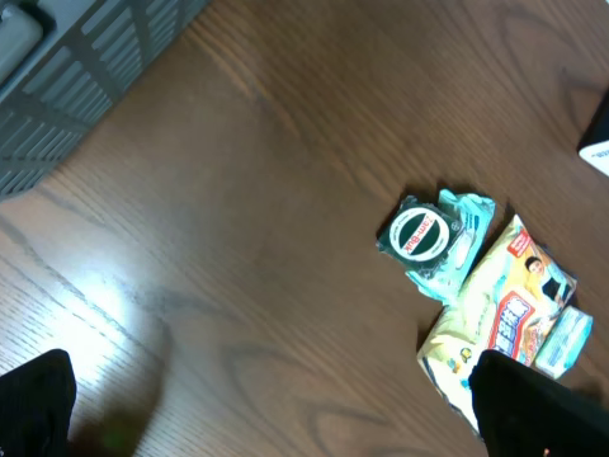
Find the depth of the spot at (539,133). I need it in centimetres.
I'd say 48.7 cm.
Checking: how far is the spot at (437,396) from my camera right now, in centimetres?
48.6 cm.
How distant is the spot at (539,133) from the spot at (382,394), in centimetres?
approx 34.3 cm
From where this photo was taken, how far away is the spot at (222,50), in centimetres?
Roughly 39.0 cm.
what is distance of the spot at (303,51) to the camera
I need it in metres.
It's 0.410 m away.
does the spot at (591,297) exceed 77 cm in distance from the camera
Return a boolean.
False
